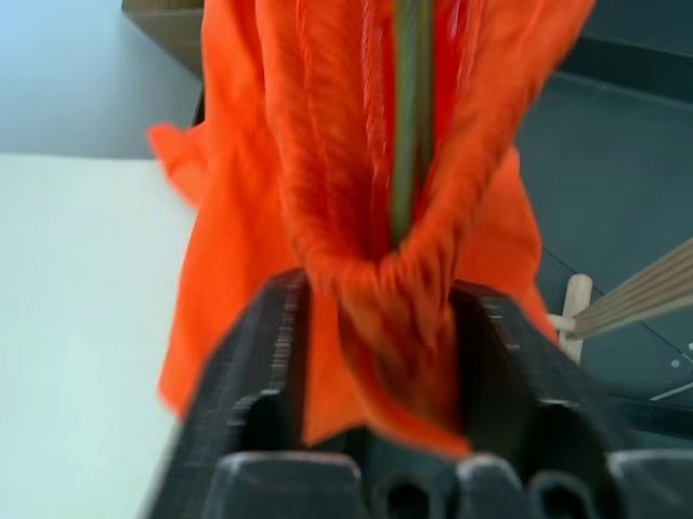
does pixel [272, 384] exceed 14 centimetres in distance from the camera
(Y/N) N
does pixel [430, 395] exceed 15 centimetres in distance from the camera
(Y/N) N
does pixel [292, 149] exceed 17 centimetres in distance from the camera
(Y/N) N
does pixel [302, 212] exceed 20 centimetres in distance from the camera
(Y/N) N
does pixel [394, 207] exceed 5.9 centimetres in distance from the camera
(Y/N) Y
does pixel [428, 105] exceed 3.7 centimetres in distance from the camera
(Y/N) Y
